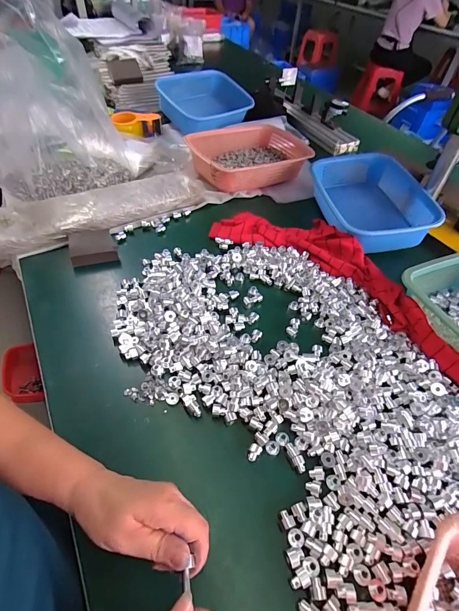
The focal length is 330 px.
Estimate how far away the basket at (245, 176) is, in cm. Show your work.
Endpoints: (196, 172), (313, 150)
Real size ~ 31.1 cm
Size in the image = sqrt((313 - 196)**2 + (172 - 150)**2) = 119 px
Distance from the camera = focal length * real size / size in the image = 330 * 31.1 / 119 = 86.2 cm
